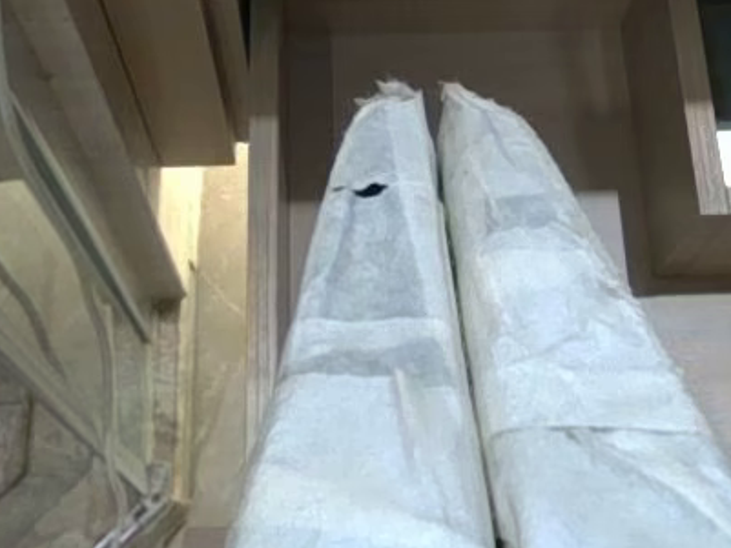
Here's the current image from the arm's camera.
From the lens, the spot at column 668, row 99 is about 28 in away.
The camera is separated from the spot at column 108, row 517 by 35 in.
The spot at column 33, row 202 has a depth from the camera of 24 in.
The camera depth at the spot at column 73, row 281 is 27 in.
The spot at column 688, row 102 has a depth from the camera of 27 in.
The spot at column 163, row 130 appears at a camera distance of 31 in.
From the lens, the spot at column 281, row 243 is about 27 in away.
